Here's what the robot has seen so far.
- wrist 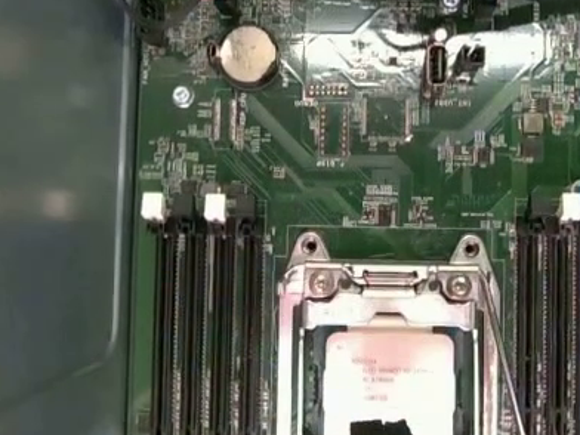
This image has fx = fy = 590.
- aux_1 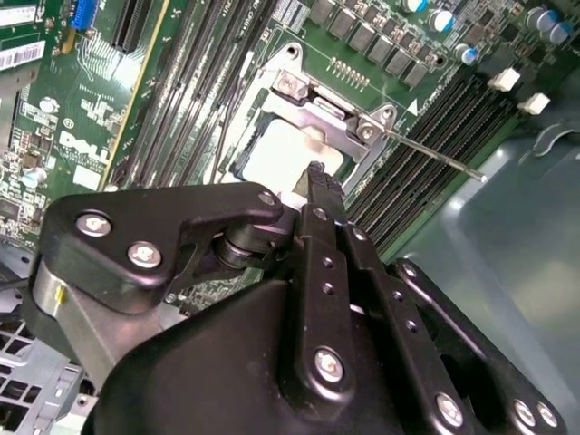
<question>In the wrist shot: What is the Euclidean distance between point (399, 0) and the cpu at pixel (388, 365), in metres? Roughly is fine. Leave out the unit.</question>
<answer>0.13</answer>
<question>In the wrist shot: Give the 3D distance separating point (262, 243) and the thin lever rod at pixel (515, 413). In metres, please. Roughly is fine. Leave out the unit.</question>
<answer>0.10</answer>
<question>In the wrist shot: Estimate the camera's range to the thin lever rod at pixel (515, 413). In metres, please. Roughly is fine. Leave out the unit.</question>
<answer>0.19</answer>
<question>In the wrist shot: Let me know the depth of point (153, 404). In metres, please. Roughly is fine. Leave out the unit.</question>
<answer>0.21</answer>
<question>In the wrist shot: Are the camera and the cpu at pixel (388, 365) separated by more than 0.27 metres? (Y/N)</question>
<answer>N</answer>
